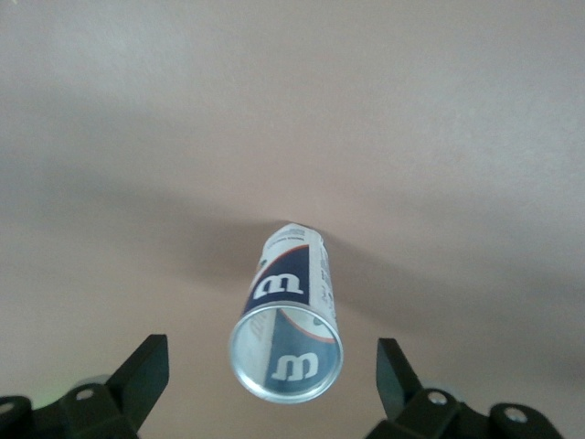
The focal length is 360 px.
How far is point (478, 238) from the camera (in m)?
0.419
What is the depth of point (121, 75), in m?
0.388
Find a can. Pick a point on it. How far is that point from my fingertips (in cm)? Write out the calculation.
Where the fingertips would meet: pixel (273, 357), depth: about 16.4 cm
Can: pixel (281, 356), depth: about 25.6 cm
Forward = object depth - fingertip depth = 25.6 - 16.4 = 9.2 cm
Right of the fingertips: about 0.0 cm
Down from the fingertips: about 3.4 cm
Straight-line distance = sqrt(forward^2 + right^2 + down^2) = sqrt(9.2^2 + 0.0^2 + 3.4^2) = 9.8 cm
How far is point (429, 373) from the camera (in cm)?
47.2
